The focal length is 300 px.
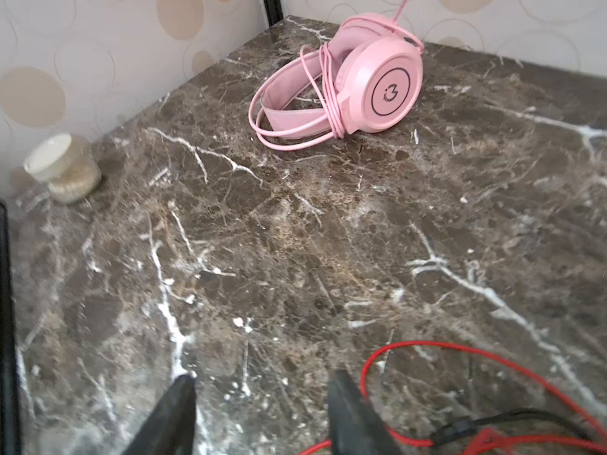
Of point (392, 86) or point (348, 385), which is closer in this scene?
point (348, 385)

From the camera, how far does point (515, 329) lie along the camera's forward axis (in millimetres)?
257

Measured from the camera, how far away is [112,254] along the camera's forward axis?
36.6cm

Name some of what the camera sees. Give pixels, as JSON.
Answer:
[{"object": "limp red cable", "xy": [433, 345]}]

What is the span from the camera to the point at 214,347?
0.279m

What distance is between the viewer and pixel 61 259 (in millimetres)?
376

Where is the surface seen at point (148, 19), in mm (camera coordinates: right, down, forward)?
(-317, -397, 561)

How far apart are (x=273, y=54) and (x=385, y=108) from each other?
0.339 m

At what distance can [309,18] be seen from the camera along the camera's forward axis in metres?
0.665

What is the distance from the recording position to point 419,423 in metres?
0.230

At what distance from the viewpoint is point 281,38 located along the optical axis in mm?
638

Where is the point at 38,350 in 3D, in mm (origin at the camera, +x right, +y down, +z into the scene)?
(-298, 130, 304)

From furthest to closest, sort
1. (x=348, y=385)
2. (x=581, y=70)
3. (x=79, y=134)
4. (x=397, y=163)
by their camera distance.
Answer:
(x=79, y=134)
(x=581, y=70)
(x=397, y=163)
(x=348, y=385)

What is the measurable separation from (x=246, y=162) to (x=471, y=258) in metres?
0.287

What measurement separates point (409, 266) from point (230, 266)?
18.0 cm

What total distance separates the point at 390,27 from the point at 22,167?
69.7 cm

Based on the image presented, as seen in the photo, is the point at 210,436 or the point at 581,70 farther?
the point at 581,70

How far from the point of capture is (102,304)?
0.326m
